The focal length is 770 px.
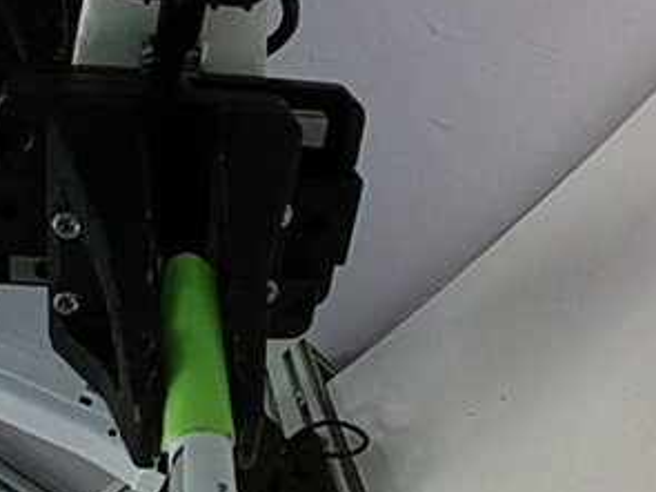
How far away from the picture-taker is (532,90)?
2.123 ft

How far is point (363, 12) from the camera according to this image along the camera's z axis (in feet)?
1.916

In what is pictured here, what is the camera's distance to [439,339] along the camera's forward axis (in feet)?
2.120

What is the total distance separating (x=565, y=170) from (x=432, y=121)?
148mm

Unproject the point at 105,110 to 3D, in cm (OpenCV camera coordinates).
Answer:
(-4.8, -2.9, 15.9)

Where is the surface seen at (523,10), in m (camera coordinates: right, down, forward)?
(0.169, -0.195, 0.614)

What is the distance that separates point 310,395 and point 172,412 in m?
0.567

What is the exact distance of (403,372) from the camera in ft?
2.115

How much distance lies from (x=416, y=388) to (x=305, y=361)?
0.124 m

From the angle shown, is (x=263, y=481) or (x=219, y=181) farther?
(x=263, y=481)

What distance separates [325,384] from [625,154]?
0.336 metres

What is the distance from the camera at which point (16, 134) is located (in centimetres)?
16.7

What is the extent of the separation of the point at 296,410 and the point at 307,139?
1.656ft

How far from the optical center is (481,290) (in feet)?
2.132

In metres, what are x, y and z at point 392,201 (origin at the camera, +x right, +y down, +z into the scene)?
(0.056, -0.038, 0.663)

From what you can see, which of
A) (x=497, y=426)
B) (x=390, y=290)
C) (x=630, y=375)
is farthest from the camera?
(x=390, y=290)

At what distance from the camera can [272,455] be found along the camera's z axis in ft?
1.722

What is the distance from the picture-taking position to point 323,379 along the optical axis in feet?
2.316

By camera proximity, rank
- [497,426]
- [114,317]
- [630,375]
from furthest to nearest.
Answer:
1. [497,426]
2. [630,375]
3. [114,317]

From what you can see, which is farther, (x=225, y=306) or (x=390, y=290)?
(x=390, y=290)

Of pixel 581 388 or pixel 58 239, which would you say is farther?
pixel 581 388

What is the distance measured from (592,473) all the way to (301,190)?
1.151ft

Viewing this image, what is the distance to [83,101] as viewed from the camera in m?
0.160
